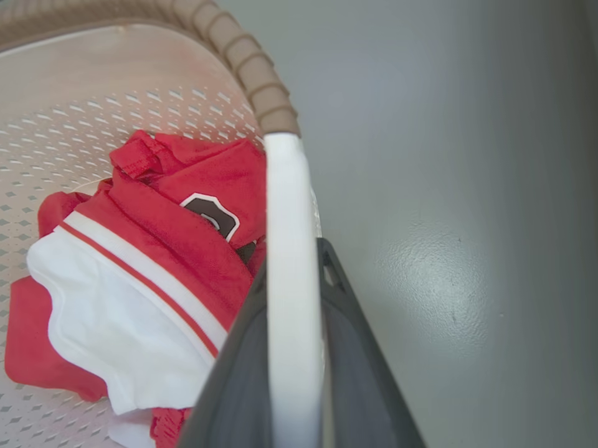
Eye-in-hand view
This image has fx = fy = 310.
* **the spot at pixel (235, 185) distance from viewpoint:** 0.167 m
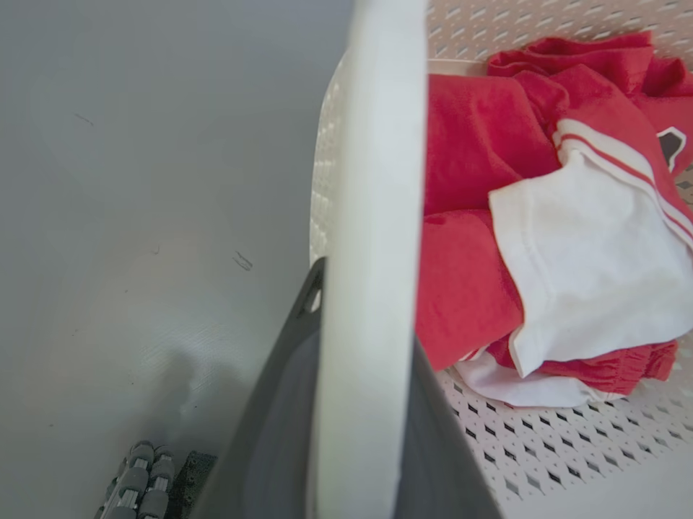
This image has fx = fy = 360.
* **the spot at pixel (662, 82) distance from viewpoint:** 0.194 m
